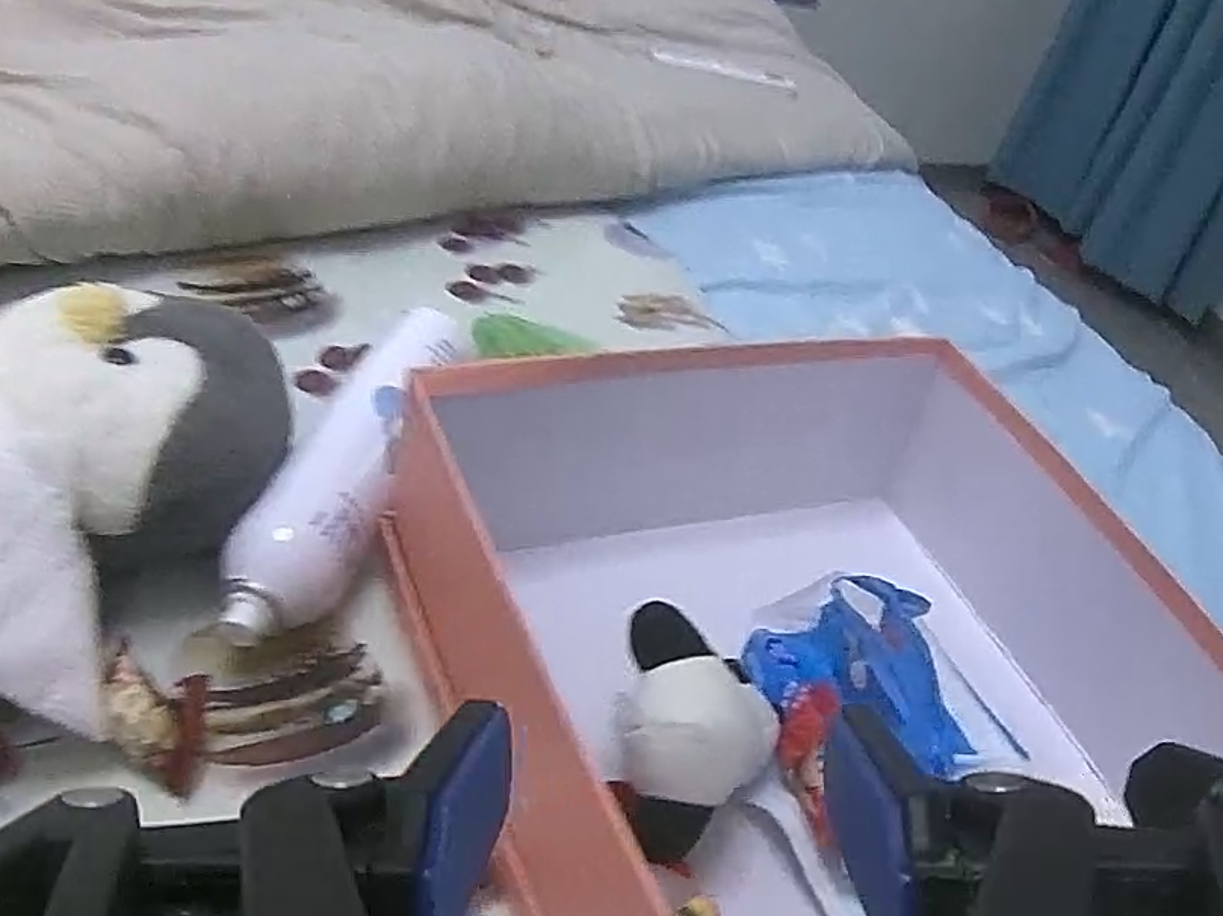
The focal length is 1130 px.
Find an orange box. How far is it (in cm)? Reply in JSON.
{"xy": [563, 797], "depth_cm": 35.8}
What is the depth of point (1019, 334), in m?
0.905
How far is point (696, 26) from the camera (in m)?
1.172
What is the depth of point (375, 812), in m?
0.106
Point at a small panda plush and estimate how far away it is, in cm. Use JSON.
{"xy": [690, 727], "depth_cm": 40.4}
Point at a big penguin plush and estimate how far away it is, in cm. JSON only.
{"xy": [70, 455], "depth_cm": 41.8}
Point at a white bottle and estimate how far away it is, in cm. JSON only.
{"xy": [349, 485], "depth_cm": 50.8}
